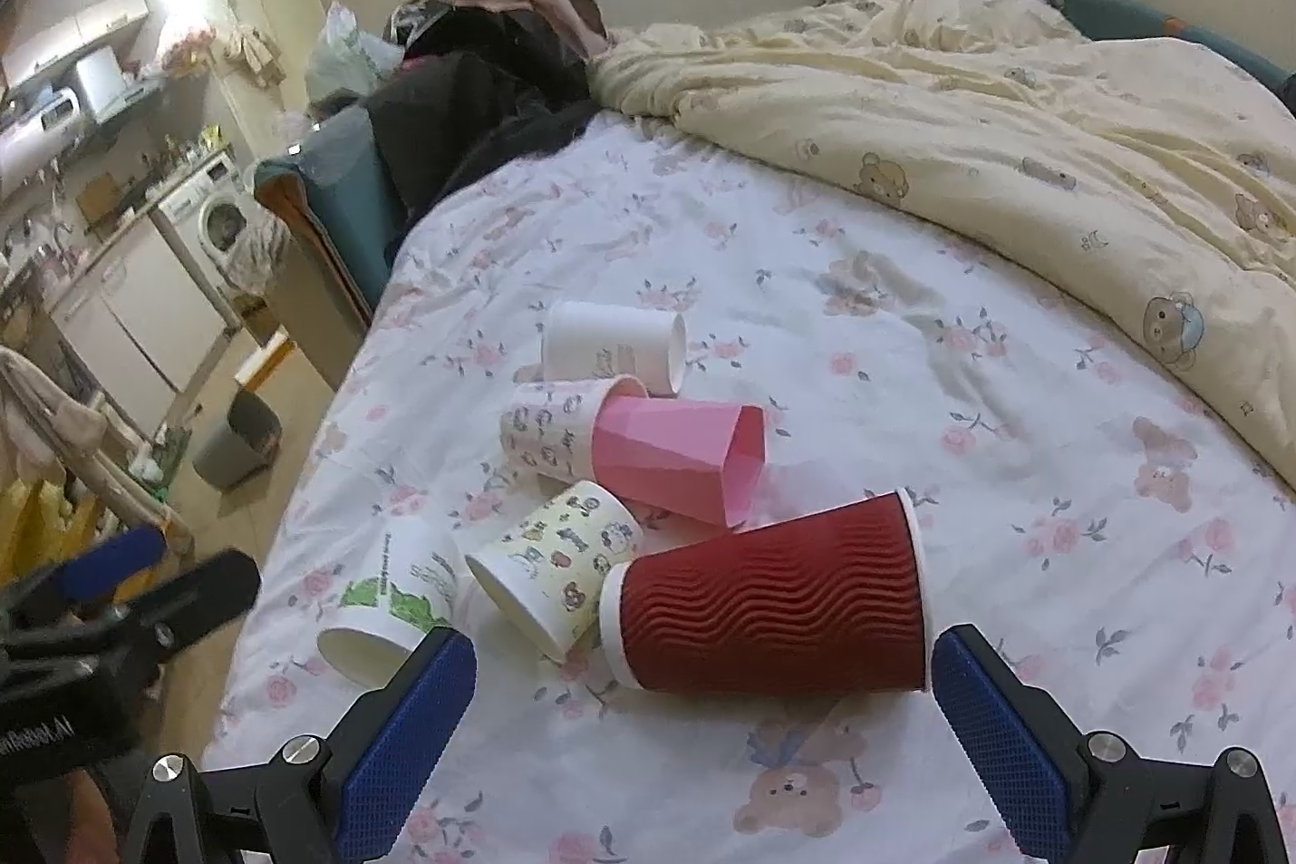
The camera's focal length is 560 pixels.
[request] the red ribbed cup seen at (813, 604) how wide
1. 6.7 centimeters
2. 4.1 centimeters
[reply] 1
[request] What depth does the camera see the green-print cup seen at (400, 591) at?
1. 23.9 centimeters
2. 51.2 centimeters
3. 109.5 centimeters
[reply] 1
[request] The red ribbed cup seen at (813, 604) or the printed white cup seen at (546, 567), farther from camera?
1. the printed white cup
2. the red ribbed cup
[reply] 1
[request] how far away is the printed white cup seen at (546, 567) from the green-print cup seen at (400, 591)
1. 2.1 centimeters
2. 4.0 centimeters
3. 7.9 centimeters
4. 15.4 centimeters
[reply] 3
